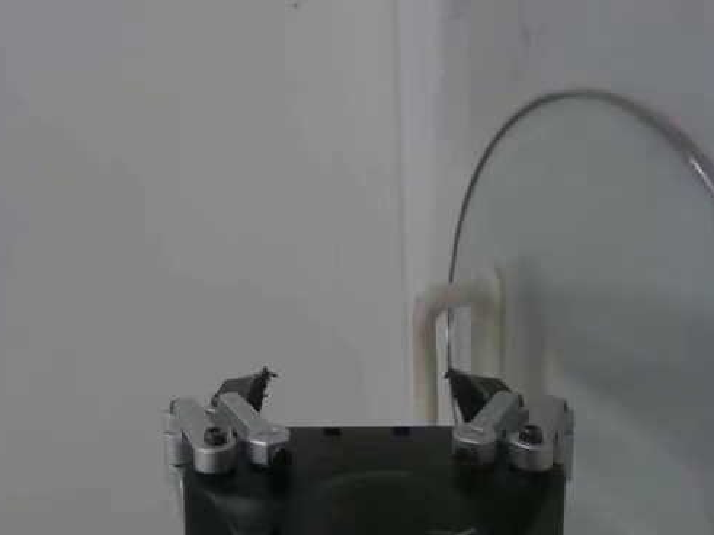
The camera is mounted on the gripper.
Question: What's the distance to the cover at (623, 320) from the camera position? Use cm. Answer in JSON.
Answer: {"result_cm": 20.4}

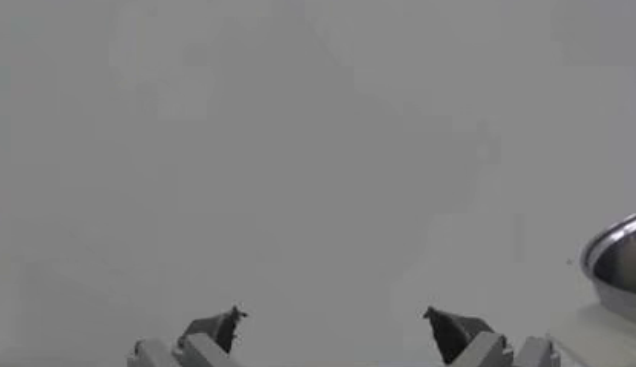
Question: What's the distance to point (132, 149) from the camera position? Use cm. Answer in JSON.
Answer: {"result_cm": 64.2}

